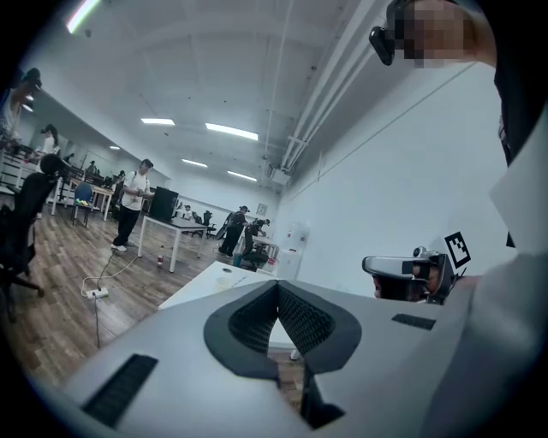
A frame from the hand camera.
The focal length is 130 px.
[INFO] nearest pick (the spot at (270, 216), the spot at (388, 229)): the spot at (388, 229)
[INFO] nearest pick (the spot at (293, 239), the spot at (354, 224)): the spot at (354, 224)
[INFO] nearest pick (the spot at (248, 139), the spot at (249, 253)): the spot at (249, 253)
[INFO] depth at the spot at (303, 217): 2.3 metres
